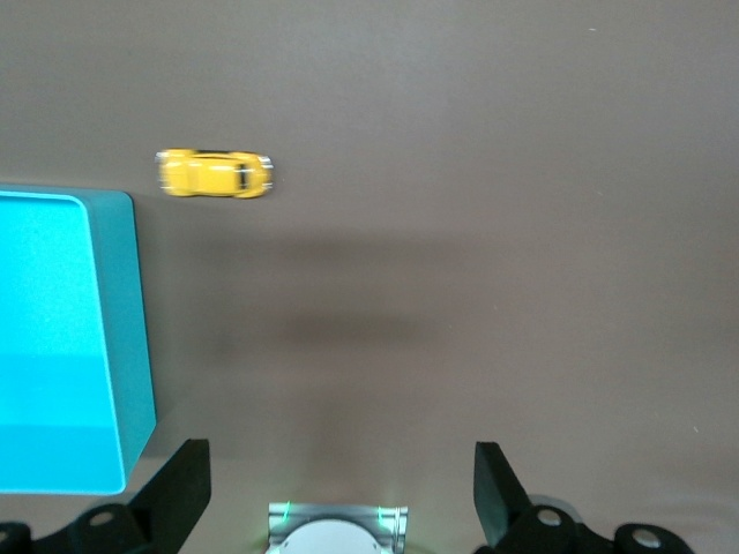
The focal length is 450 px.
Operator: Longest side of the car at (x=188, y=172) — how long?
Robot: 11.7 cm.
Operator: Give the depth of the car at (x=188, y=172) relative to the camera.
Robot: 46.6 cm.
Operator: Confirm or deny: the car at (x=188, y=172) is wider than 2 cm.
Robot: Yes.
